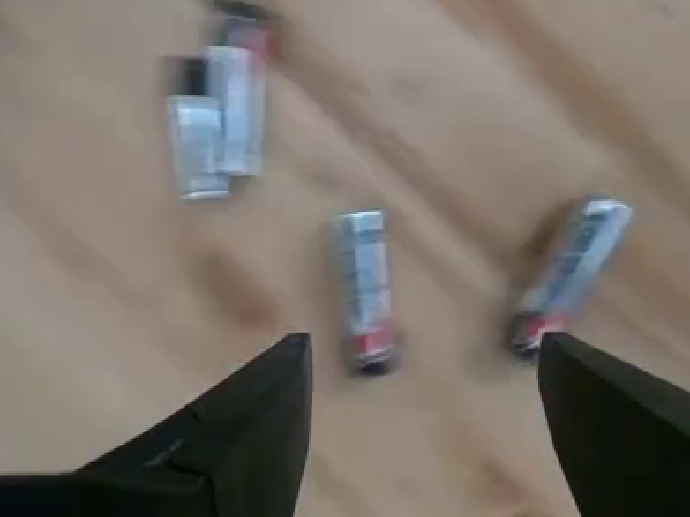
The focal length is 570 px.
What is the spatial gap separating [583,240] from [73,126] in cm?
16.6

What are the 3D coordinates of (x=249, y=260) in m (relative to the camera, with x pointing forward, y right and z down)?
(0.187, -0.030, 0.001)

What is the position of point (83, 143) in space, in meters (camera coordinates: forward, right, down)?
(0.195, -0.086, -0.038)

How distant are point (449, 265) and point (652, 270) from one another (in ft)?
0.186

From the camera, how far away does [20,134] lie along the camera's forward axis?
201 millimetres

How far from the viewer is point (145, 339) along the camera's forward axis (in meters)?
0.202

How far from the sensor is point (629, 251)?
0.156m

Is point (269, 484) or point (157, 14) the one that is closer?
point (269, 484)

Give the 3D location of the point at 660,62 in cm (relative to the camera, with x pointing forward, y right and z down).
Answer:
(14.6, 8.4, -5.2)

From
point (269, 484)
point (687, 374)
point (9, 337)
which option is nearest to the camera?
point (269, 484)

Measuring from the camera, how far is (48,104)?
0.642ft

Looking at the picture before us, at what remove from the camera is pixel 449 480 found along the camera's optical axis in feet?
0.598

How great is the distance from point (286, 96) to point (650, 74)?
10.2 centimetres

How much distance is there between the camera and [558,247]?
0.161 meters

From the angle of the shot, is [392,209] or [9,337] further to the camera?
[9,337]

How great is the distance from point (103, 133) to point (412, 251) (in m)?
0.109

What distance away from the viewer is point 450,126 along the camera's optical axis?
16.3cm

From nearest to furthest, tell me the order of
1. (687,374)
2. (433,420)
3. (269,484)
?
(269,484) → (687,374) → (433,420)

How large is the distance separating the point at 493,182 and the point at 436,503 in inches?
4.12

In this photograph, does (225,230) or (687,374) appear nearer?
(687,374)

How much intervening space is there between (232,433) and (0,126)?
0.183 metres

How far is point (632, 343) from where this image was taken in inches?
6.31

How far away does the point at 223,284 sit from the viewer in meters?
0.191
